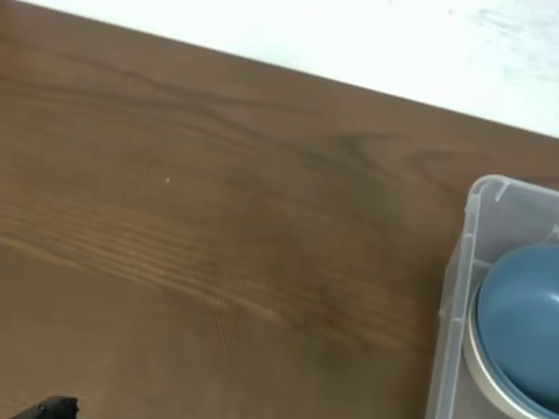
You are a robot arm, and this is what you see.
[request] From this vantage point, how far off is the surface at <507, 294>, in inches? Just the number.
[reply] 19.7
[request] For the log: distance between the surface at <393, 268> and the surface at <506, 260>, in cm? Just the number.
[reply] 13.9
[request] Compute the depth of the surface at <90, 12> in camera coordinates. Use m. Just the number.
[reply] 0.758
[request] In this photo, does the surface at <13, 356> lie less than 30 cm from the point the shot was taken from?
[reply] no
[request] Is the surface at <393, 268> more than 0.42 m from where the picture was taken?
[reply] yes
